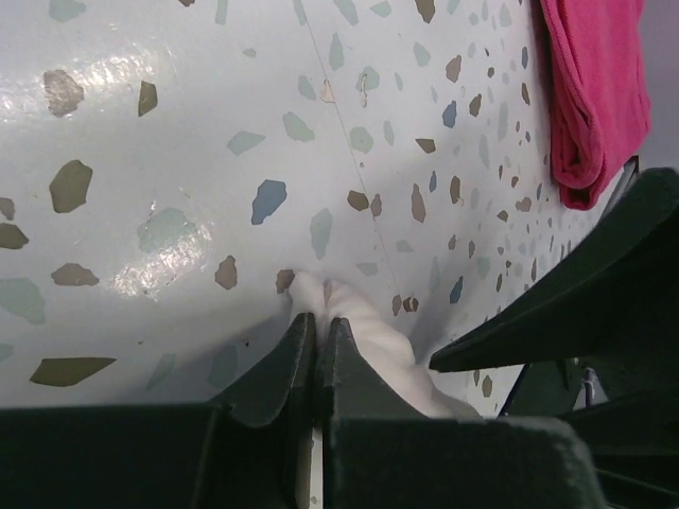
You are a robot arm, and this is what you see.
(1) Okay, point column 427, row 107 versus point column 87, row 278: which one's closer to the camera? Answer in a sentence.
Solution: Point column 87, row 278 is nearer the lens.
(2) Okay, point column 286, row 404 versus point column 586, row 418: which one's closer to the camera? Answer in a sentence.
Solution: Point column 286, row 404 is nearer the lens.
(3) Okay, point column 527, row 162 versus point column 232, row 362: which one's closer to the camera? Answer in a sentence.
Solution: Point column 232, row 362 is nearer the lens.
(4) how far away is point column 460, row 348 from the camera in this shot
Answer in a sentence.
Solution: It's roughly 184 millimetres from the lens.
